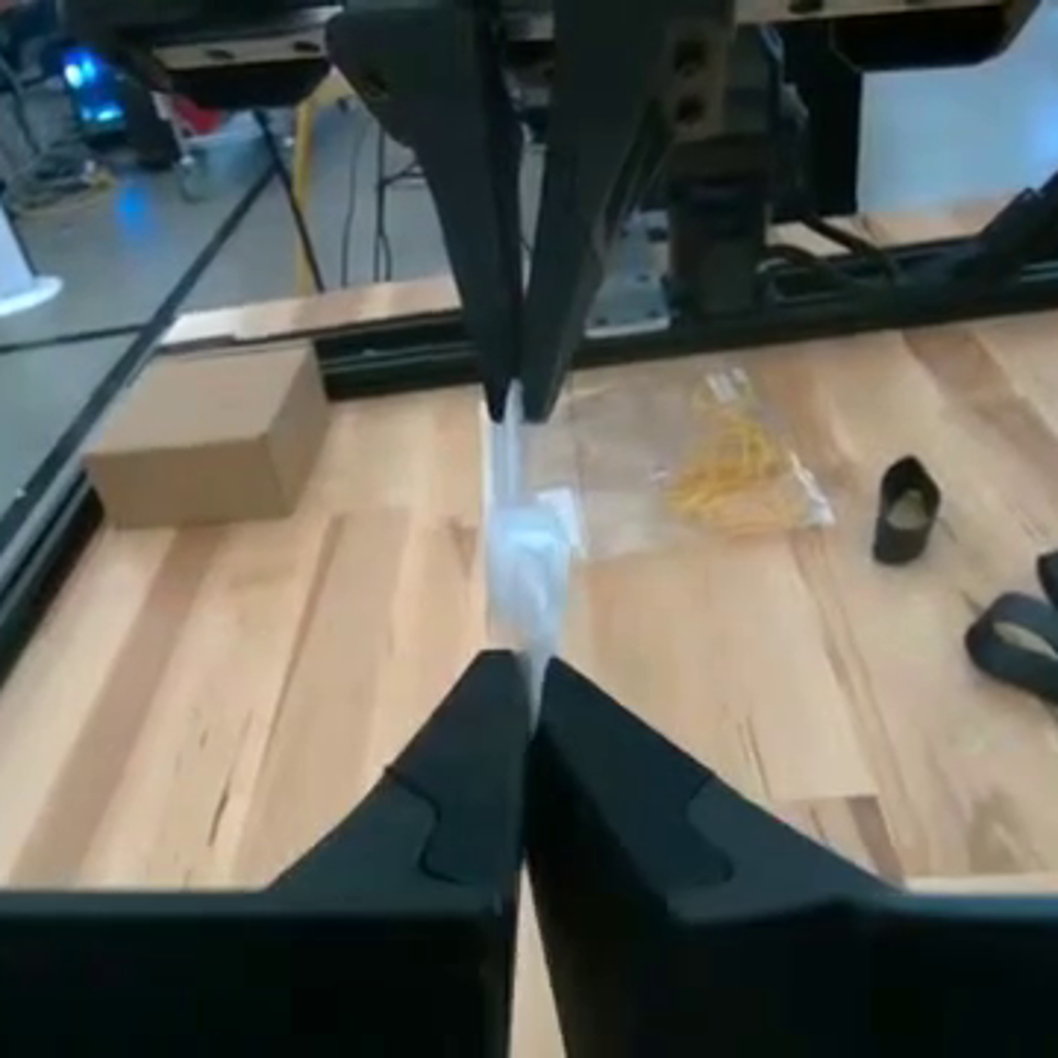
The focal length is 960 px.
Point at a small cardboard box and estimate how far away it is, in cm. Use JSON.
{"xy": [207, 445], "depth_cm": 48.6}
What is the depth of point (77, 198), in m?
4.25
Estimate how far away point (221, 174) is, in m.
4.02
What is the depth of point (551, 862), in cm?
8.7
